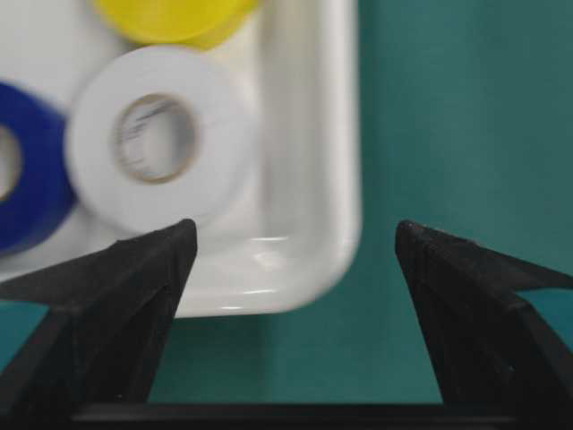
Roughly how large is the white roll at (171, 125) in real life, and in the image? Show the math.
Actual size ≈ 7.5 cm
Edges: (106, 219), (214, 64)
Size in the image = sqrt((214 - 106)^2 + (219 - 64)^2) = 189 px
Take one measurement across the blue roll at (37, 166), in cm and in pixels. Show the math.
Actual size ≈ 6.2 cm
Edges: (37, 98), (37, 244)
Size in the image = 244 - 98 = 146 px
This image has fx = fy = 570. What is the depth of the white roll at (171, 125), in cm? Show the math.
Depth = focal length * actual size / size in the image = 570 * 7.5 / 189 = 22.6 cm
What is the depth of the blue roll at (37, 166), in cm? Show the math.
Depth = focal length * actual size / size in the image = 570 * 6.2 / 146 = 24.2 cm
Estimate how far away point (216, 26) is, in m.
0.226
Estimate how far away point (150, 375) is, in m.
0.137
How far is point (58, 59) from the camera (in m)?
0.255
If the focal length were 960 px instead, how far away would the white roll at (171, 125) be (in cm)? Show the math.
Depth = focal length * actual size / size in the image = 960 * 7.5 / 189 = 38.1 cm
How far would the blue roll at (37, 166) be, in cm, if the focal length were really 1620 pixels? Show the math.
Depth = focal length * actual size / size in the image = 1620 * 6.2 / 146 = 68.8 cm
